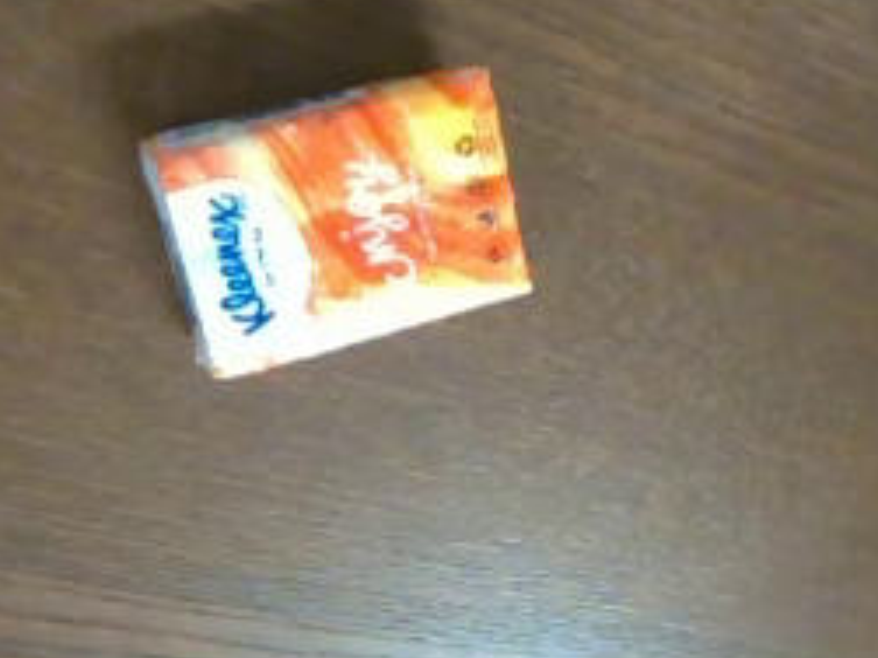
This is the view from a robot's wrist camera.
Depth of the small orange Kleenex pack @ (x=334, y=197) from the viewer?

Approximately 24.0 centimetres.

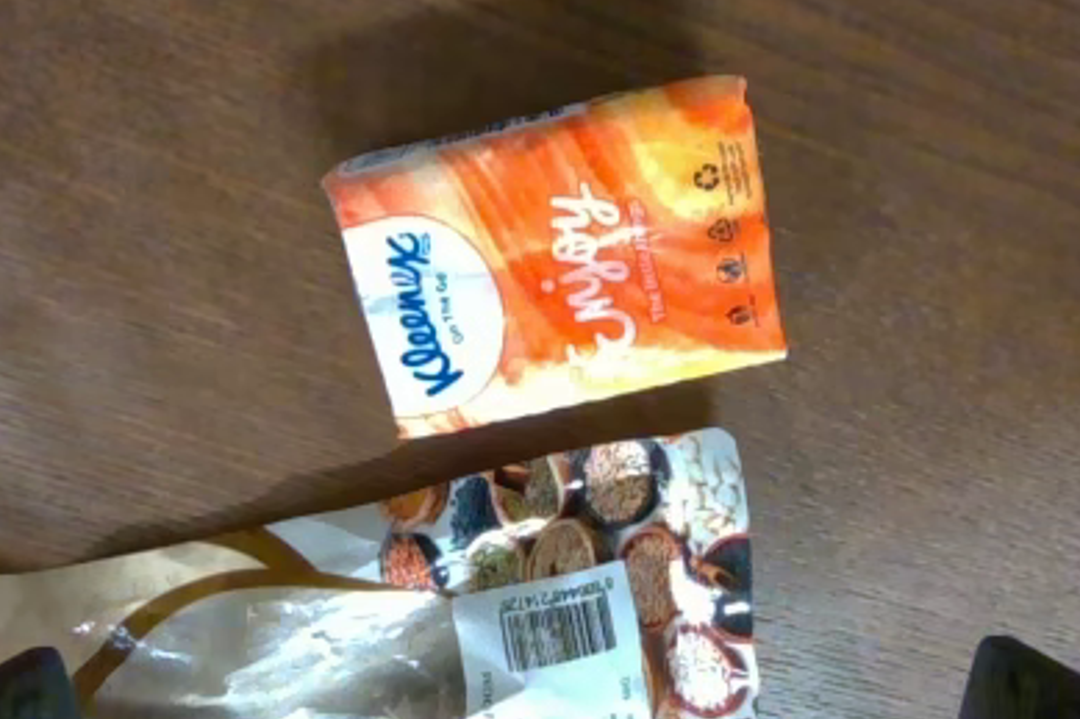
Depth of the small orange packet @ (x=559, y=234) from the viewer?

Approximately 15.8 centimetres.

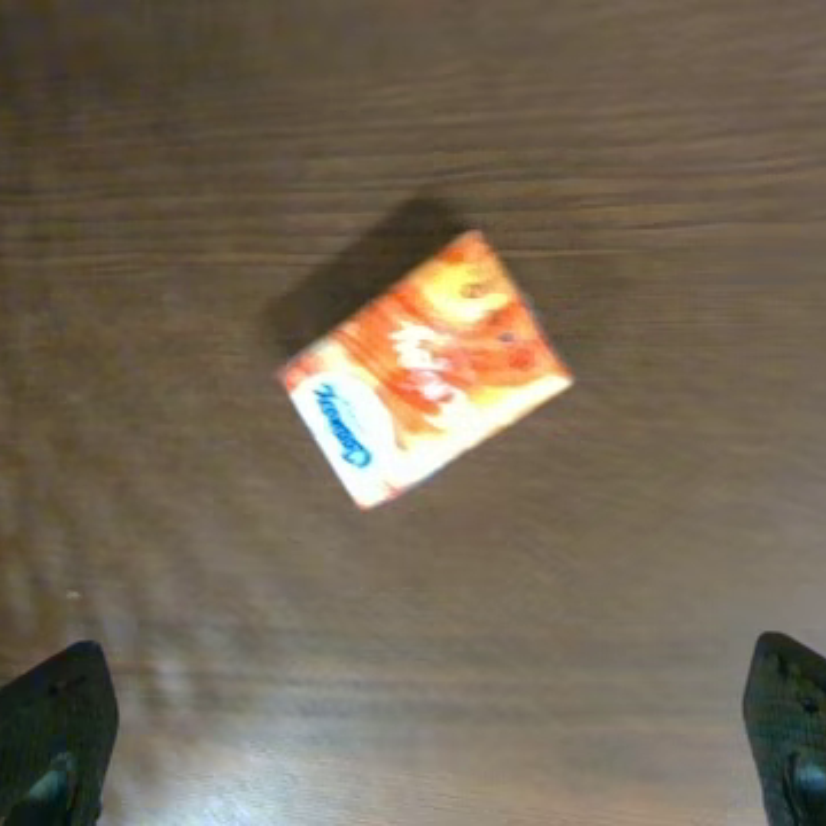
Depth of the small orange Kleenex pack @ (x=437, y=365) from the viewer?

Approximately 21.5 centimetres.

